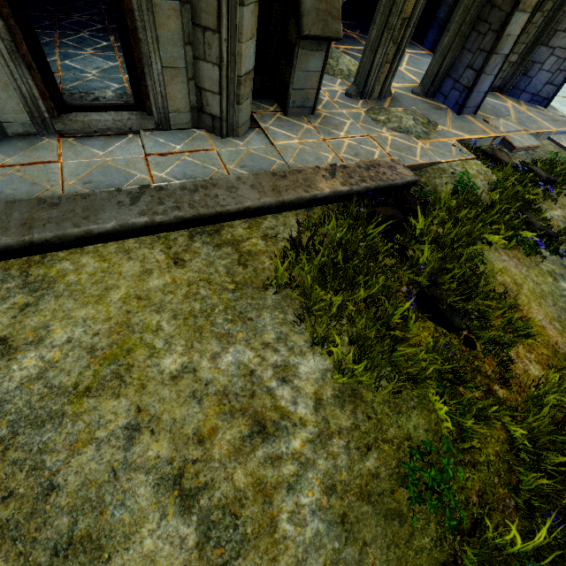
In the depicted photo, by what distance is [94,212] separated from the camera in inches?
133

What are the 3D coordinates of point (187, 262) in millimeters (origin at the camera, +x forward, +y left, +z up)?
(3430, 1163, 252)

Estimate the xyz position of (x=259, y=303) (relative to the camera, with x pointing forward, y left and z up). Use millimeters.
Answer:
(3090, 256, -227)

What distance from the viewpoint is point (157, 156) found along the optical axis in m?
4.39

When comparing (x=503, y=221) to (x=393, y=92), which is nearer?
(x=503, y=221)

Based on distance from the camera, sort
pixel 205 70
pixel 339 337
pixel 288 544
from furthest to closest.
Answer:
pixel 205 70 → pixel 339 337 → pixel 288 544

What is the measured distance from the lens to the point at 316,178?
14.9 feet

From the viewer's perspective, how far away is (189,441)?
6.82 feet

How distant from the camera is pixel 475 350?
328cm

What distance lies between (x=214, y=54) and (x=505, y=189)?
19.1 ft

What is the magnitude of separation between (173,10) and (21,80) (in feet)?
7.12

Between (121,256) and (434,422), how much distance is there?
371 cm

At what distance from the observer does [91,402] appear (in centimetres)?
225

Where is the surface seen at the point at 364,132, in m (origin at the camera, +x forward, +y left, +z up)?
(5.91, -1.71, 3.15)

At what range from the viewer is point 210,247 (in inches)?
144

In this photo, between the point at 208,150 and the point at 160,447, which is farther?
the point at 208,150

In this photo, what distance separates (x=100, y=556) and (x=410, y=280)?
12.4 feet

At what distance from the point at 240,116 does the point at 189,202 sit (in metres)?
2.19

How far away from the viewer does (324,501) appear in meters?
2.00

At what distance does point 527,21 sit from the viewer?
244 inches

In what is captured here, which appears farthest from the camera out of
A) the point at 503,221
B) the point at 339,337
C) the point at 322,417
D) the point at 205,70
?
the point at 503,221

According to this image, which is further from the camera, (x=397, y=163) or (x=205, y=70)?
(x=397, y=163)

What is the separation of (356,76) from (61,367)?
7840mm
